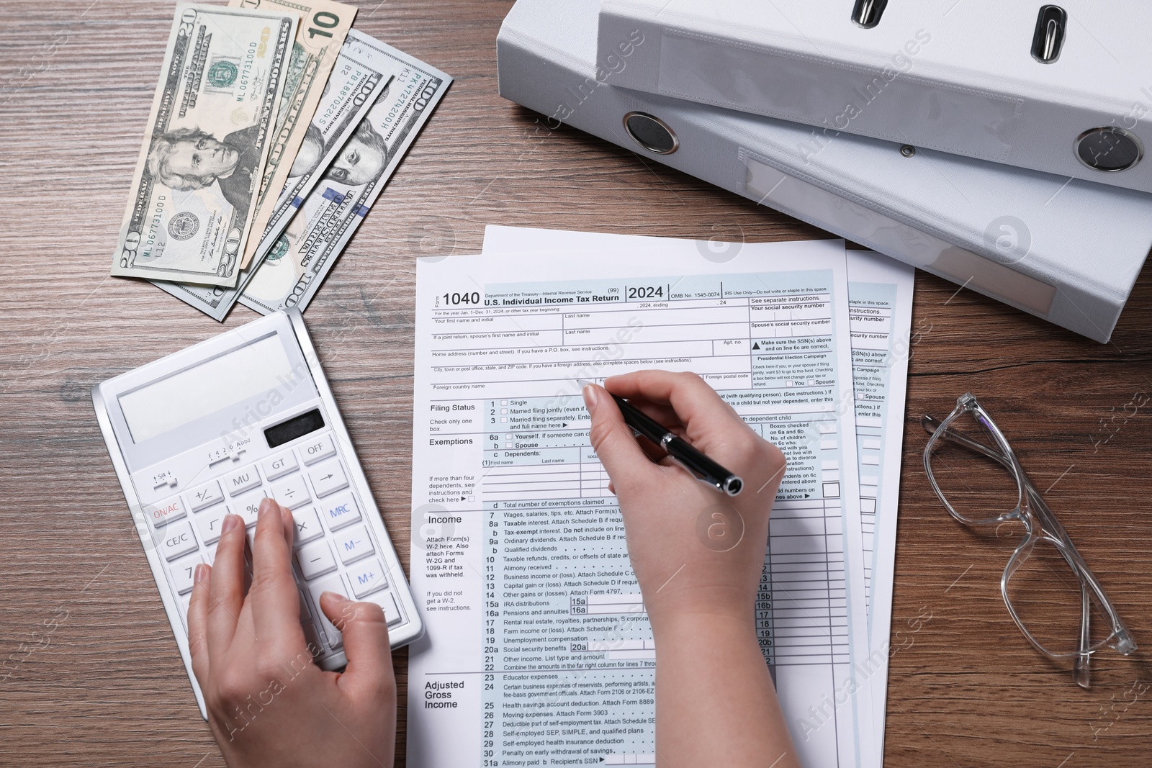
**The white calculator width? Roughly is fine.**
Roughly 0.13 m.

**Tell me how wide the black pen at (679, 449) is. Roughly is fine.**
Roughly 0.01 m.

**How long would the white calculator be if I held it up to a ruler? Roughly is fine.**
Roughly 0.20 m.

**What is the length of the eyeglasses at its widest or tallest, whichever is longer? Roughly is fine.**
Roughly 0.15 m.

